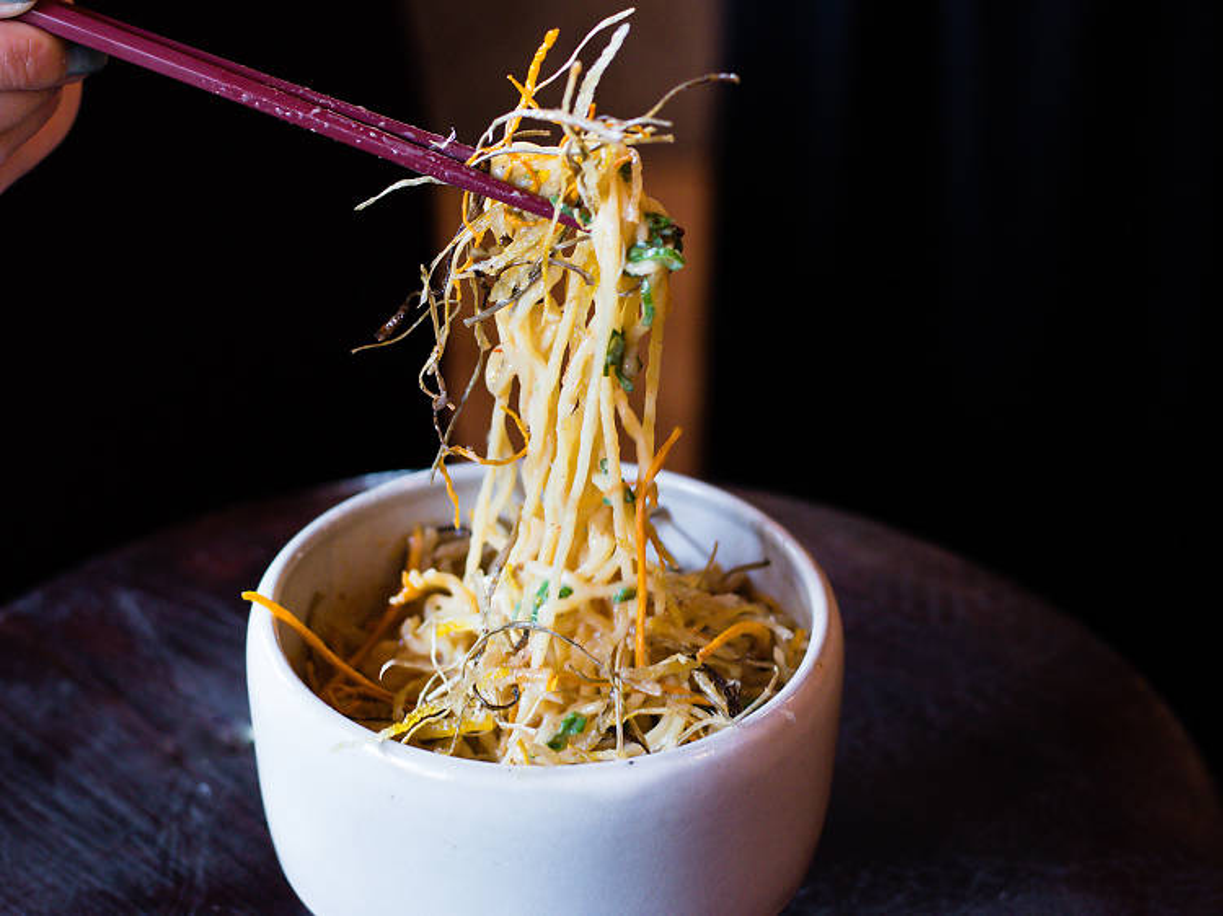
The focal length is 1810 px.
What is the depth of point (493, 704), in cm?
39.8
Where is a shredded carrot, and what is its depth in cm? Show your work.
Pixel: (641, 543)
Edge pixels: (638, 667), (675, 427)
Size in the image = √((675 - 638)² + (667 - 427)²) = 243 px
True size ≈ 5.5 cm
Depth = focal length × true size / size in the image = 1810 × 5.5 / 243 = 41.0 cm
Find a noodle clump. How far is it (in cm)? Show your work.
Pixel: (560, 484)
Edge pixels: (547, 758), (553, 35)
Size in the image = √((553 - 547)² + (758 - 35)²) = 723 px
True size ≈ 16.5 cm
Depth = focal length × true size / size in the image = 1810 × 16.5 / 723 = 41.3 cm
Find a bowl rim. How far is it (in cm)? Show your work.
Pixel: (550, 773)
Edge pixels: (247, 636), (824, 646)
Size in the image = √((824 - 247)² + (646 - 636)²) = 577 px
True size ≈ 12.4 cm
Depth = focal length × true size / size in the image = 1810 × 12.4 / 577 = 38.9 cm
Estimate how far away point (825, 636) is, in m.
0.395
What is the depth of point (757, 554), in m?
0.449
